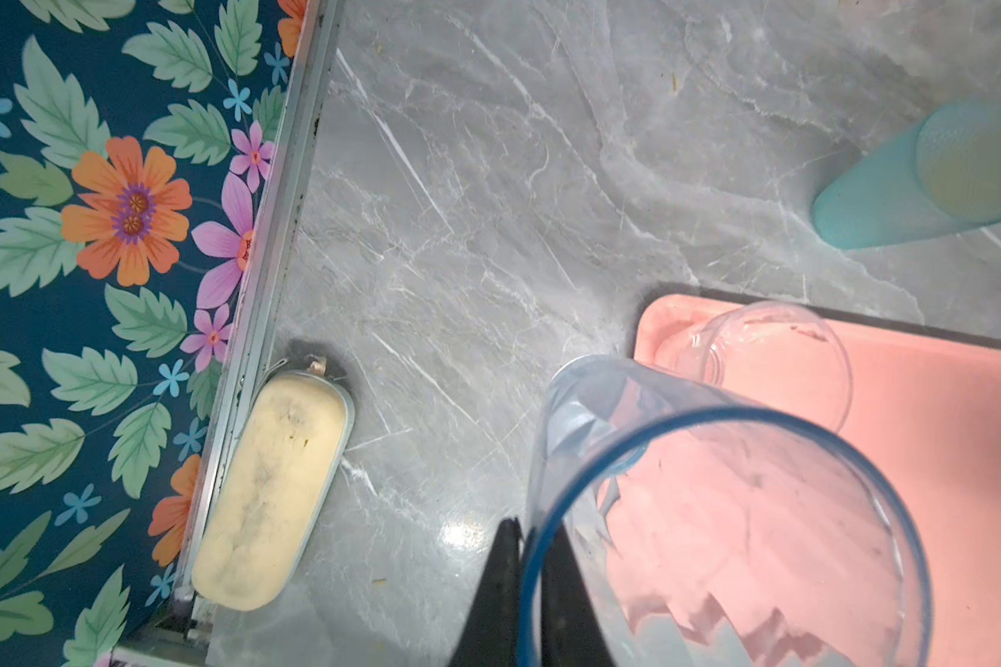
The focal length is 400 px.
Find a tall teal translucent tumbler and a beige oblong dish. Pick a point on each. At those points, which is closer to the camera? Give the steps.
Tall teal translucent tumbler: pixel (949, 178), depth ≈ 25.7 cm
Beige oblong dish: pixel (261, 521), depth ≈ 31.2 cm
Comparison: 25.7 < 31.2
Closer: tall teal translucent tumbler
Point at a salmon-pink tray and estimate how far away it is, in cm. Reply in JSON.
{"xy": [965, 417], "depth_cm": 35.1}
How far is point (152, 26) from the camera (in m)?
0.298
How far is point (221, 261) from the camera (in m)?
0.393
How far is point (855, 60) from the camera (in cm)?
38.4
